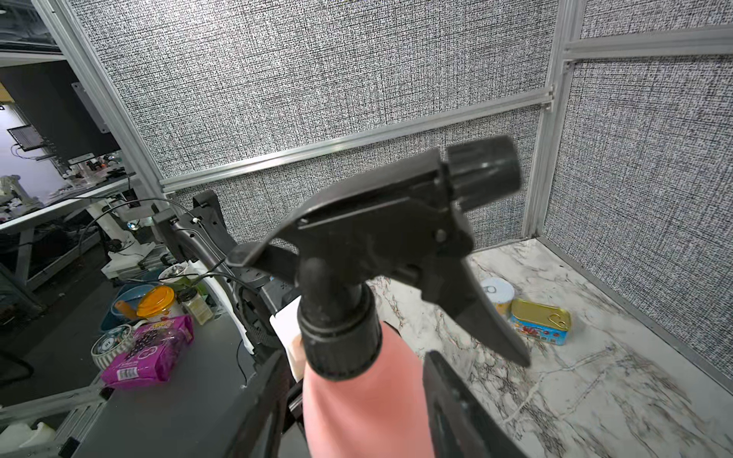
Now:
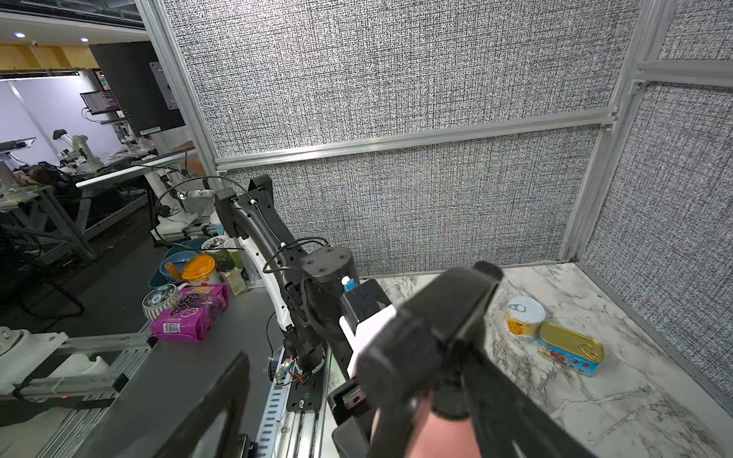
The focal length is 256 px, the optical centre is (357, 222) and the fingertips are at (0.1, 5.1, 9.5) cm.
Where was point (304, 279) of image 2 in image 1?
[253, 294]
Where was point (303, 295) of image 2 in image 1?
[256, 312]
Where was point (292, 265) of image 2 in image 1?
[242, 281]
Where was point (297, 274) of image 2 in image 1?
[248, 290]
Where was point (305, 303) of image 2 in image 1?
[258, 320]
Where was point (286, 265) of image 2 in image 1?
[235, 282]
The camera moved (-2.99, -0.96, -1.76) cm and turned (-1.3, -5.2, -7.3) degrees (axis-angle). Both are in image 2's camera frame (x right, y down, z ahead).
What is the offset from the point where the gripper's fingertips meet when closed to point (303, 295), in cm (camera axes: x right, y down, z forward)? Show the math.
Same point in image 1: (256, 312)
Lens distortion: small
With the camera's turn undone = (256, 312) rotated by (1.3, 5.2, 7.3) degrees = (273, 291)
Disparity in x = 273 − 303 = -30 px
Pixels from centre = 273 − 357 = -84 px
Depth = (focal length × move right − pixels from centre × move ahead) / disparity = (256 × (-2.99) − (-84) × (-1.76)) / (-30) = (-765.44 − 147.84) / (-30) = -913.28 / (-30) = 30.4 cm
Right of the camera ≈ -6.4 cm
Down from the camera ≈ 8.1 cm
From the fingertips = (right, down, depth) − fingertips = (-6.4, 8.1, 30.4) − (0.1, 5.1, 9.5) = (-6.5, 3.0, 20.9) cm
Between the fingers? no
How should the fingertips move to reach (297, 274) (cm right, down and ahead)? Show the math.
Same point in image 1: (248, 290)
Lens distortion: small
With the camera's turn undone = (248, 290) rotated by (1.3, 5.2, 7.3) degrees = (268, 269)
Disparity in x = 268 − 297 = -29 px
Pixels from centre = 268 − 357 = -89 px
Depth = (focal length × move right − pixels from centre × move ahead) / disparity = (256 × (-2.99) − (-89) × (-1.76)) / (-29) = (-765.44 − 156.64) / (-29) = -922.08 / (-29) = 31.8 cm
Right of the camera ≈ -7.4 cm
Down from the camera ≈ 6.0 cm
From the fingertips = (right, down, depth) − fingertips = (-7.4, 6.0, 31.8) − (0.1, 5.1, 9.5) = (-7.5, 0.9, 22.3) cm
Between the fingers? no
